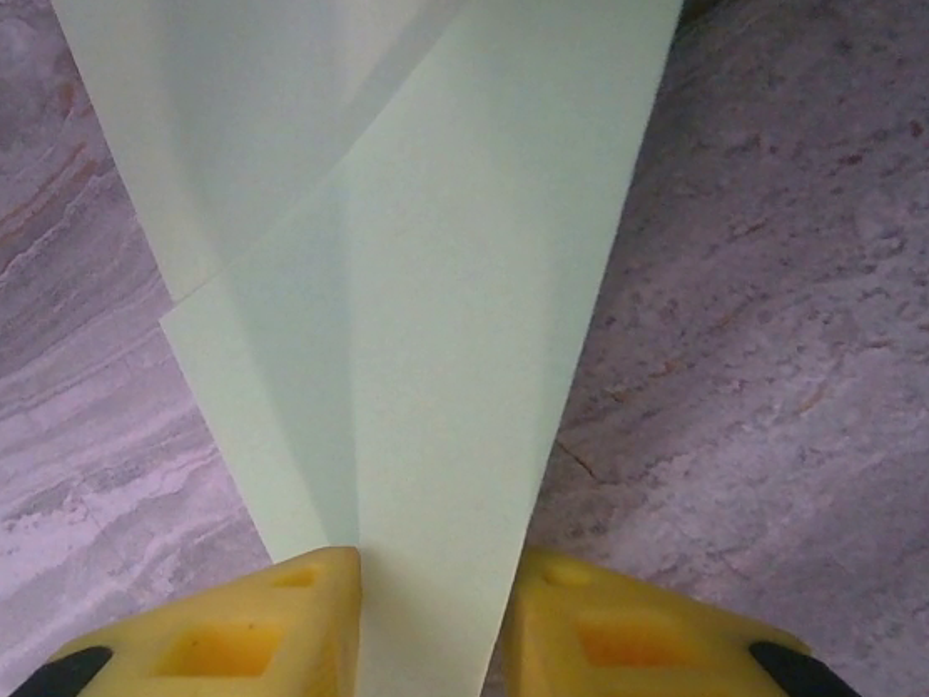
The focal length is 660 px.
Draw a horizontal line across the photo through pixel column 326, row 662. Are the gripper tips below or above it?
above
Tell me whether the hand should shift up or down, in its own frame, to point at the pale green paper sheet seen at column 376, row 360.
up
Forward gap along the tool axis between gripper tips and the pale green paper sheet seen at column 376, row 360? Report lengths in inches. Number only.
0.6
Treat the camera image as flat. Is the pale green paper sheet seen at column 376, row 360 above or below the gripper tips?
above
